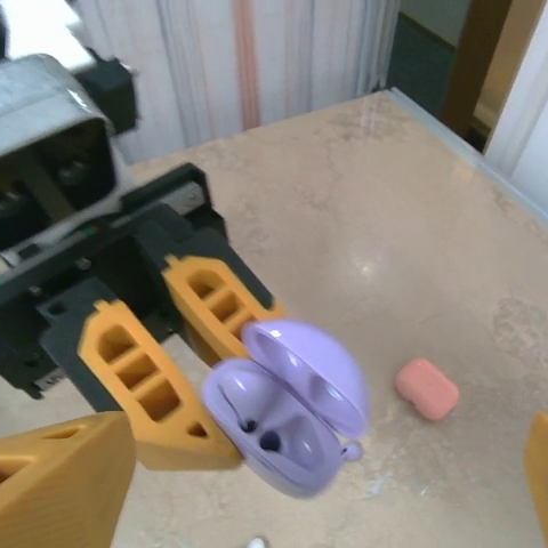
Is the purple charging case near 284,400 inside 2cm of the manipulator's finger tips? Return a boolean.
Answer:
False
